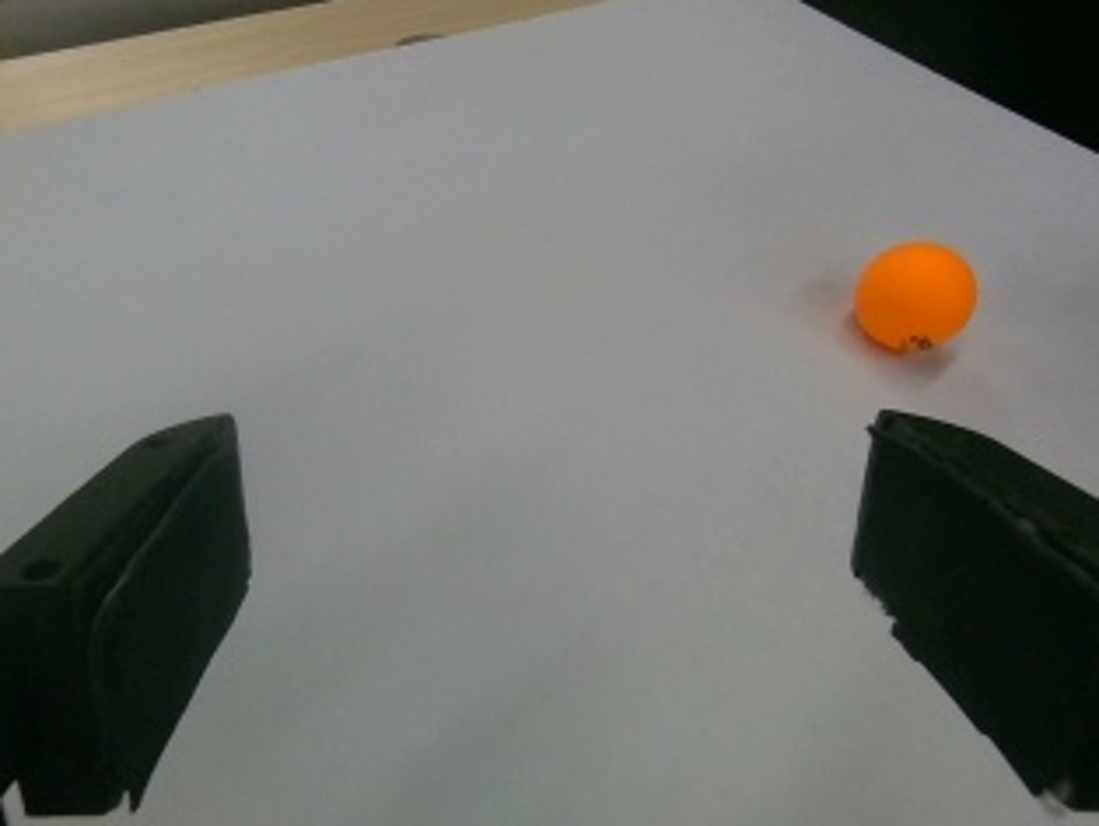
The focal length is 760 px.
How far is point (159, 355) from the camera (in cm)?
23.9
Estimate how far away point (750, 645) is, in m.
0.204
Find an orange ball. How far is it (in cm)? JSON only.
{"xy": [915, 285], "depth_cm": 26.5}
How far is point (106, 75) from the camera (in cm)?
37.7
